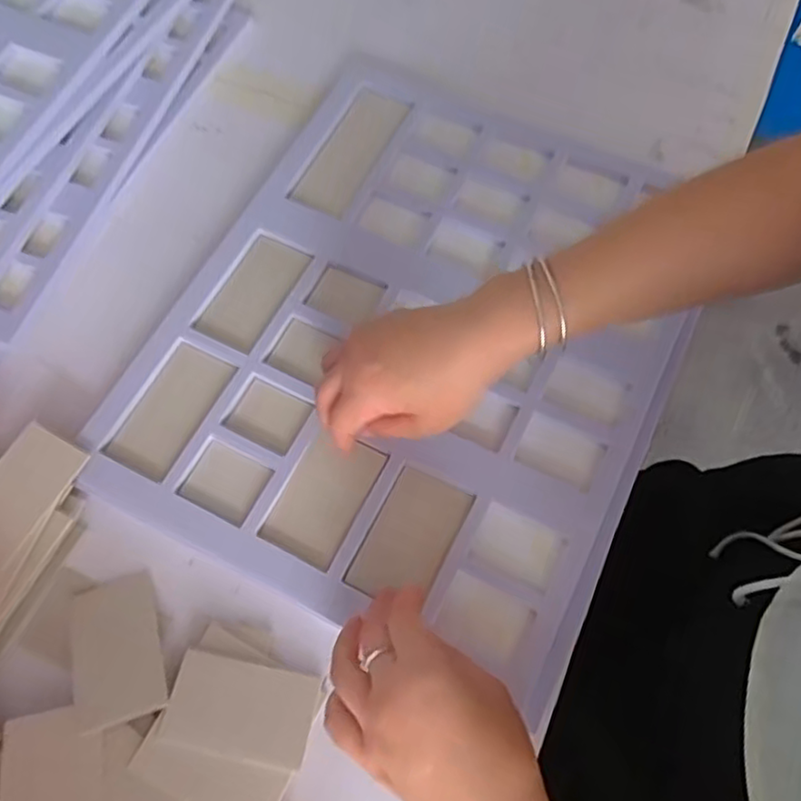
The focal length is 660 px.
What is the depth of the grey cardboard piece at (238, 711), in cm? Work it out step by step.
Edge pixels: (171, 693), (310, 728)
Real size ≈ 8.9 cm
Apparent size = √((310 − 171)² + (728 − 693)²) = 143 px
Distance = focal length × real size / apparent size = 660 × 8.9 / 143 = 41.1 cm
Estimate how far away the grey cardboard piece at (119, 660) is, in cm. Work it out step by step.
Edge pixels: (105, 581), (123, 723)
Real size ≈ 9.1 cm
Apparent size = √((123 − 105)² + (723 − 581)²) = 143 px
Distance = focal length × real size / apparent size = 660 × 9.1 / 143 = 42.0 cm
